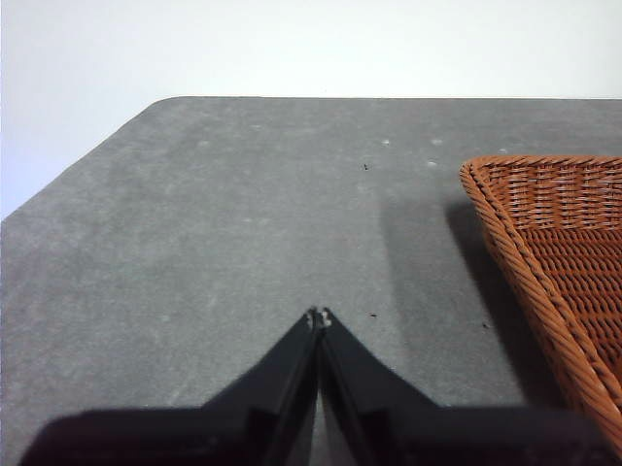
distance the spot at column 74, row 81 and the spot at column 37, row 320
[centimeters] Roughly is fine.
about 56 cm
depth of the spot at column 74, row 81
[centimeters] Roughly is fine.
about 72 cm
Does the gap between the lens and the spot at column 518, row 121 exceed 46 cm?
yes
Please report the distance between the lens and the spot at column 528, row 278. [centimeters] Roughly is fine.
about 24 cm
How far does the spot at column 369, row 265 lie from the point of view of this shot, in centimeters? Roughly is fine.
about 34 cm
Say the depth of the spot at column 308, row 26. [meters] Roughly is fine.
about 0.67 m
